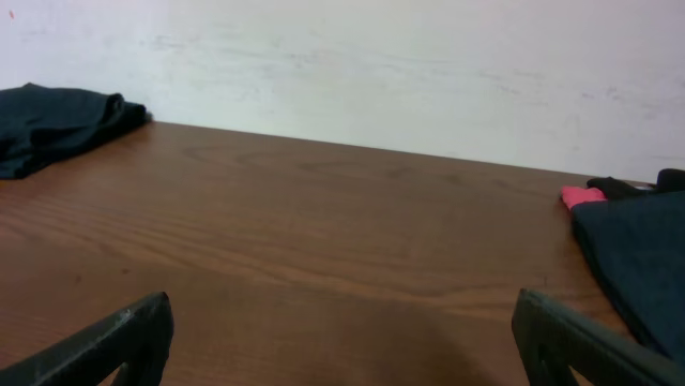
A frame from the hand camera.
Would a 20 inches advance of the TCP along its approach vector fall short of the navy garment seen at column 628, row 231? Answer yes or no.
No.
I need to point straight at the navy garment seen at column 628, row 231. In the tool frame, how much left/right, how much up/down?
Right 12.3 inches; down 4.8 inches.
